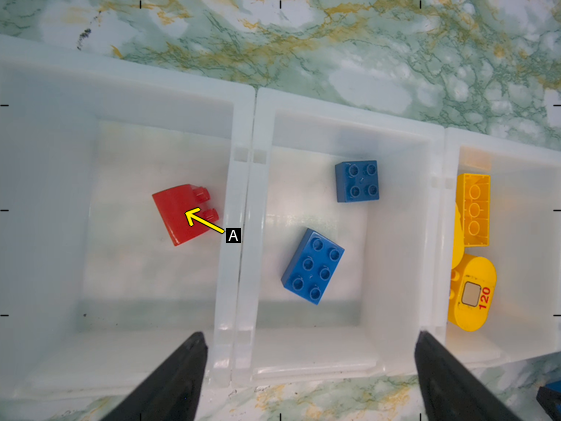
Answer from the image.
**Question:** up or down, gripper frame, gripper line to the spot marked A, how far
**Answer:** 1.4 cm up

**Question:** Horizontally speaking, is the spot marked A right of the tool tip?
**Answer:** no

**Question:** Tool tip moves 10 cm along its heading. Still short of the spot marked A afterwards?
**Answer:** no

